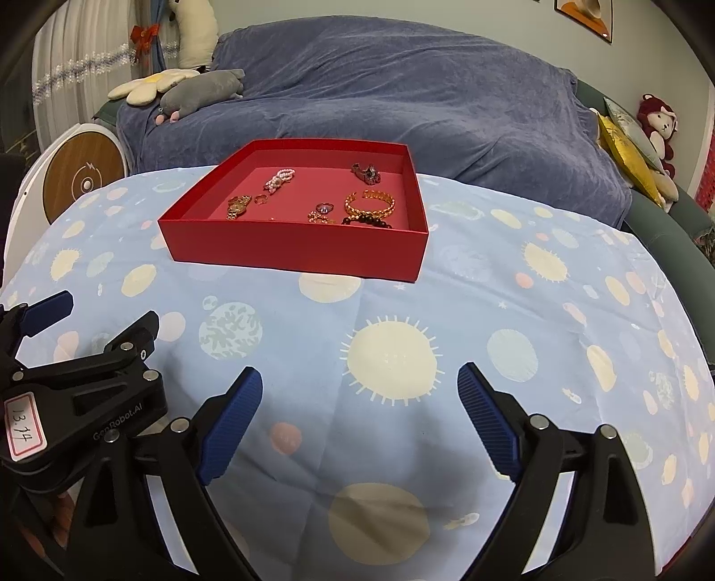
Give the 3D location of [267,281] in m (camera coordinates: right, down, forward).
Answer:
(-0.075, -0.007, 0.222)

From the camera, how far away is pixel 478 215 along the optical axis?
315 millimetres

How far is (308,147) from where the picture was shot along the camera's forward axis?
370 mm

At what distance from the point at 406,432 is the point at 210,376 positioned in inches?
5.12

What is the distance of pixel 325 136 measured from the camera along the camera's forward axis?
76.1cm

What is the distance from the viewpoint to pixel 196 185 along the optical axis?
0.823ft

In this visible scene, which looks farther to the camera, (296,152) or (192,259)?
(296,152)

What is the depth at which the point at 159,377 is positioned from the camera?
0.279 feet

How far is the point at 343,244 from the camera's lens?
0.207 meters

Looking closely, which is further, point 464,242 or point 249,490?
point 464,242

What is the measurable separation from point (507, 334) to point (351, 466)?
154mm

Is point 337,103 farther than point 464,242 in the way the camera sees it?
Yes

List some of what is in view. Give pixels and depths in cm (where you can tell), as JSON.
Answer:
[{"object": "dark metal clip", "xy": [367, 173], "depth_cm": 35.9}, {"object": "gold watch", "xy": [237, 207], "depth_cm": 29.3}, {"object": "red open box", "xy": [295, 248], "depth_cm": 21.4}, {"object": "dark bead bracelet", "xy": [367, 220]}]

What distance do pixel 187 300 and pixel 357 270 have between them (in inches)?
5.84

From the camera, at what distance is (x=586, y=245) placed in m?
0.308

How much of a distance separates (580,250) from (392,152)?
0.315 metres

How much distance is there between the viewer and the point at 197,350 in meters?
0.171

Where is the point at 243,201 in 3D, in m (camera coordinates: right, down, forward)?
(-0.141, -0.109, 0.307)
